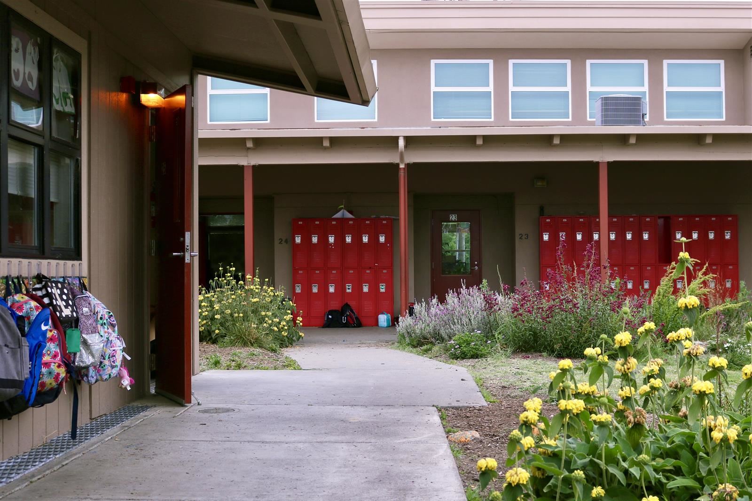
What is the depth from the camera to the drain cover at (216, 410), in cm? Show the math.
Edge pixels: (198, 410), (235, 410)
Actual span across the line of sight ≈ 27.4 cm
Span in pixels = 235 − 198 = 37 px
Focal length ≈ 690 px
Distance = focal length × actual span ÷ span in pixels = 690 × 27.4 ÷ 37 = 511.0 cm
